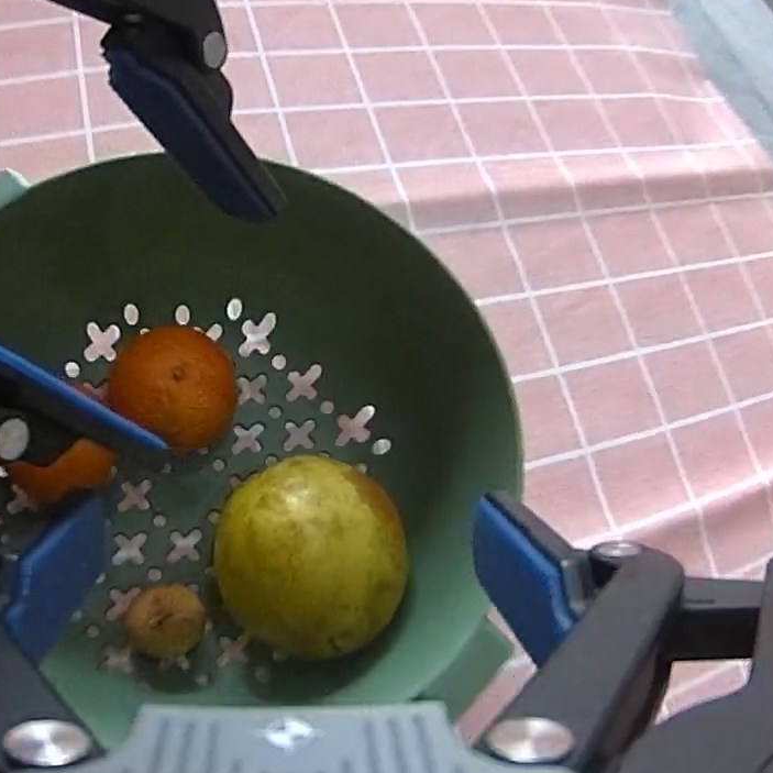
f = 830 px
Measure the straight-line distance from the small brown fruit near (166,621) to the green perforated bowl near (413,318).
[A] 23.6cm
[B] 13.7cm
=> B
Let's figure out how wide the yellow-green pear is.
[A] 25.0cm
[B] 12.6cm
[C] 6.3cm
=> C
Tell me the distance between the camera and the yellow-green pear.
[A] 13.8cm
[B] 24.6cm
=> B
